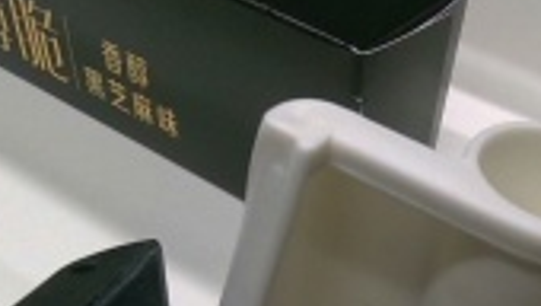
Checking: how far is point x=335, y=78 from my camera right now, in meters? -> 0.138 meters
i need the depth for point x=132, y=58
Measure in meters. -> 0.178 meters
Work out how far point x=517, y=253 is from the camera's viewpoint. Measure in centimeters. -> 5.7 centimeters
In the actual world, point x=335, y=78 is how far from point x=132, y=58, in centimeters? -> 6.0 centimeters
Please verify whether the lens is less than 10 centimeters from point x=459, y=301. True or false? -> true
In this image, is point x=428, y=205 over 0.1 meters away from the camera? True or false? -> false
